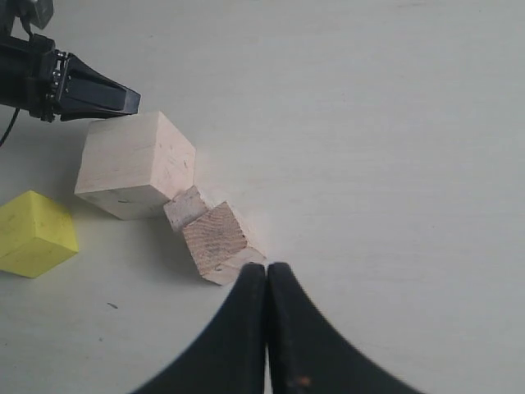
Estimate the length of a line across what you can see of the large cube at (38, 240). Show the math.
Actual size ~ 9.0 cm
Edge pixels: (38, 194), (38, 275)
Size in the image = 275 - 194 = 81 px
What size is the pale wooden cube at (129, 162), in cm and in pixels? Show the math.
Actual size ~ 10.9 cm
Edge pixels: (83, 153), (193, 176)
Size in the image = sqrt((193 - 83)**2 + (176 - 153)**2) = 112 px
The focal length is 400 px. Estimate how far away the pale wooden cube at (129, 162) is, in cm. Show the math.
Distance = focal length * actual size / size in the image = 400 * 10.9 / 112 = 38.9 cm
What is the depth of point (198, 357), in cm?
7.1
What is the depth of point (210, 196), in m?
0.425
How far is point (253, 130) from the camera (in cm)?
44.2
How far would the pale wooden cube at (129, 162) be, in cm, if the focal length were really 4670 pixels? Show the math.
Distance = focal length * actual size / size in the image = 4670 * 10.9 / 112 = 454.5 cm
